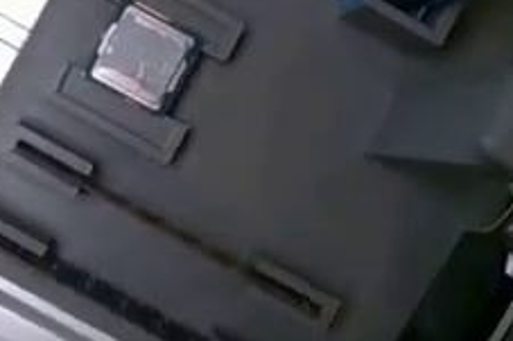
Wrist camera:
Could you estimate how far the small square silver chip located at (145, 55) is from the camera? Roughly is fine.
It's roughly 14 in from the lens.
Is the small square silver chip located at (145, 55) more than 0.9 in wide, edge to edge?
Yes
